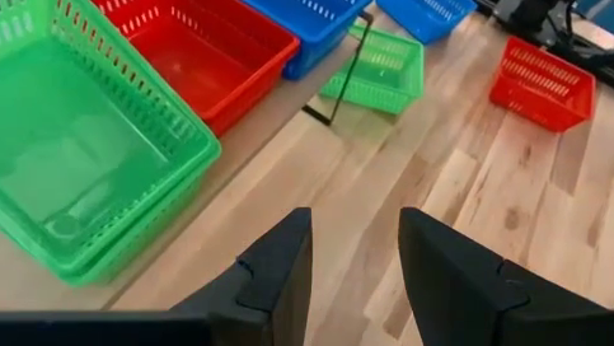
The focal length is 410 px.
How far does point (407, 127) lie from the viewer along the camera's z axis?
1.851 ft

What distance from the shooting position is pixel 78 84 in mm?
273

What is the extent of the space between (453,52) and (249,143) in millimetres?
482

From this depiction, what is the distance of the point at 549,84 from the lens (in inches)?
25.94

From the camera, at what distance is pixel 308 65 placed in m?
0.350

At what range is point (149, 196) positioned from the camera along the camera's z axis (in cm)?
22.4

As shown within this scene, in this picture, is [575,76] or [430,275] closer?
[430,275]

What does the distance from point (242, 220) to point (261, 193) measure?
0.039 metres

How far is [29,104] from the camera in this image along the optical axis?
26.0cm

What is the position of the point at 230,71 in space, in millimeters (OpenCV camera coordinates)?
(-66, -88, 358)

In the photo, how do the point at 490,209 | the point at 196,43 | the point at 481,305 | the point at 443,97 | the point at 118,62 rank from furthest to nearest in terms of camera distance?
the point at 443,97
the point at 490,209
the point at 196,43
the point at 118,62
the point at 481,305

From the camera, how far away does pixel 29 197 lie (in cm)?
24.2

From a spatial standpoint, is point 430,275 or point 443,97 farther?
point 443,97

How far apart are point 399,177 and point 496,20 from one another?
44.2 centimetres

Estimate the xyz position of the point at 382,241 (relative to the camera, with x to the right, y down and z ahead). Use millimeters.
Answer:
(85, 77, 467)

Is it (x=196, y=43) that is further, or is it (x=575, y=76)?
(x=575, y=76)

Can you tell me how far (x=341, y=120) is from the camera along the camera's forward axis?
1.800 ft

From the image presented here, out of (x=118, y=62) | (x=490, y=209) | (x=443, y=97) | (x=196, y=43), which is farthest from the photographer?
(x=443, y=97)

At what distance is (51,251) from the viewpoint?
20.5 cm

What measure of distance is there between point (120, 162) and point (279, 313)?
23.9 cm

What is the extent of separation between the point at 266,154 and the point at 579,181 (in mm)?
448

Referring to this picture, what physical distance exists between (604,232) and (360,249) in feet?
1.146

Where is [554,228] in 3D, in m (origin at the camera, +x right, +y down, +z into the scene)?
(0.323, 0.072, 0.521)
